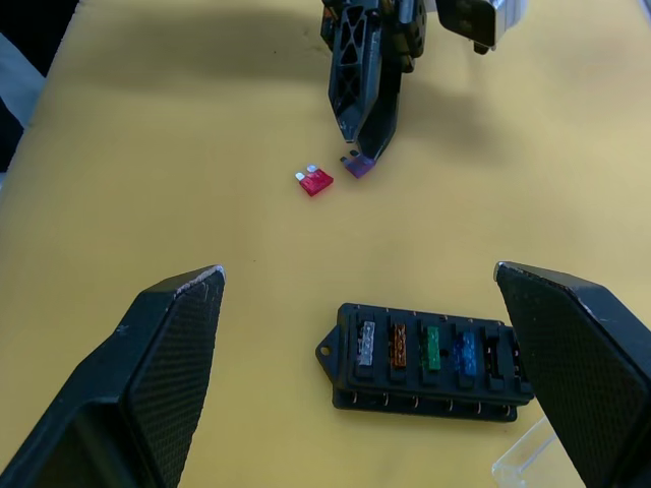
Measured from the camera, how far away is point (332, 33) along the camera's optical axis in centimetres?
24.5

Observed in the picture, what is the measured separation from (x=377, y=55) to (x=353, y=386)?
0.583ft

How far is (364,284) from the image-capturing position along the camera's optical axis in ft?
0.756

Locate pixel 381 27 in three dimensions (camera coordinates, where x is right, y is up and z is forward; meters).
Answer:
(0.033, 0.125, 0.230)

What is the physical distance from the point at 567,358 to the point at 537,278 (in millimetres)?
18

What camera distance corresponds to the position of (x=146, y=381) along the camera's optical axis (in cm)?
6.0

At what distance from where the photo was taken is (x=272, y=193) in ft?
0.800

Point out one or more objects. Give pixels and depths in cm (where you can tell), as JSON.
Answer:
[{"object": "box", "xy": [427, 356], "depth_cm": 18.4}, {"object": "clear cover", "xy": [529, 453]}]

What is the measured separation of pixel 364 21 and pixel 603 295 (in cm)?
20.0

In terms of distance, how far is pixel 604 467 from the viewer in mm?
66

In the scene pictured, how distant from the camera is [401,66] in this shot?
27.5 centimetres

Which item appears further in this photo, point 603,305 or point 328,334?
point 328,334

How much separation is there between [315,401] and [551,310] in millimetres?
144

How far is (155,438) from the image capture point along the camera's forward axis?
0.205 ft

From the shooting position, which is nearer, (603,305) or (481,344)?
(603,305)

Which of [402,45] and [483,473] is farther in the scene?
[402,45]

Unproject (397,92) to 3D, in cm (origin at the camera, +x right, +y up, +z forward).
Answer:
(5.0, 10.4, 27.4)

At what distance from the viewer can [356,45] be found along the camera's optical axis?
0.220 metres
